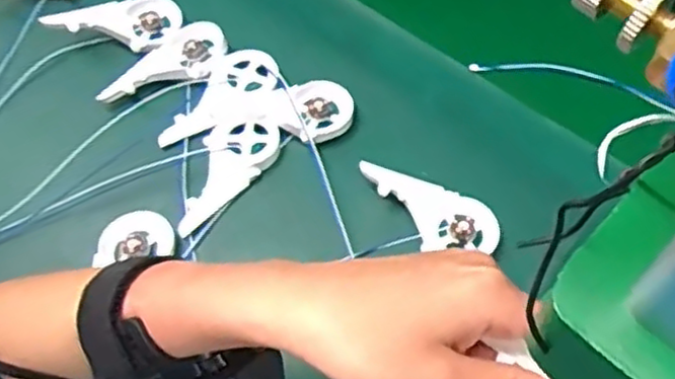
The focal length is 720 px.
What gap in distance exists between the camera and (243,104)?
0.489m

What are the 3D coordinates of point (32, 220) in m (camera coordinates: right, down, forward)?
(-0.198, 0.020, 0.477)

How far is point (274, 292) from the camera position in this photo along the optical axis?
0.277m

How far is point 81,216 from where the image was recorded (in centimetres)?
48.2

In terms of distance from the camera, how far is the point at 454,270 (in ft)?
0.875

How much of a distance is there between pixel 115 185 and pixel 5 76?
0.135 meters

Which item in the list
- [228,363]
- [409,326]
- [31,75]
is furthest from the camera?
[31,75]

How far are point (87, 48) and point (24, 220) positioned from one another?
0.140 m

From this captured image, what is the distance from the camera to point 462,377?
25.6cm

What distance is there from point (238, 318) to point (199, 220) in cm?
19.8

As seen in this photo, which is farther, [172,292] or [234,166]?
[234,166]

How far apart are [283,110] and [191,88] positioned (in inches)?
2.69

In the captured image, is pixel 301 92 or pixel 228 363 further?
pixel 301 92

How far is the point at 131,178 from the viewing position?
18.62 inches

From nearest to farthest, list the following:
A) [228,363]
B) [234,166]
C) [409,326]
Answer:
[409,326] < [228,363] < [234,166]

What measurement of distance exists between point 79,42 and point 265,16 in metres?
0.140

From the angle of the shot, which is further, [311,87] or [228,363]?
[311,87]

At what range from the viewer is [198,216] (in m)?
0.464

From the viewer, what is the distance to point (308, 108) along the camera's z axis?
1.612ft

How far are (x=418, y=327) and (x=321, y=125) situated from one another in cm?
25.2

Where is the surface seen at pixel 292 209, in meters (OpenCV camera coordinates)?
(-0.030, 0.013, 0.479)

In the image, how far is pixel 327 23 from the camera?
544mm

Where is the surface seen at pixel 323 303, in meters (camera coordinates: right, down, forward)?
(-0.005, 0.043, 0.271)
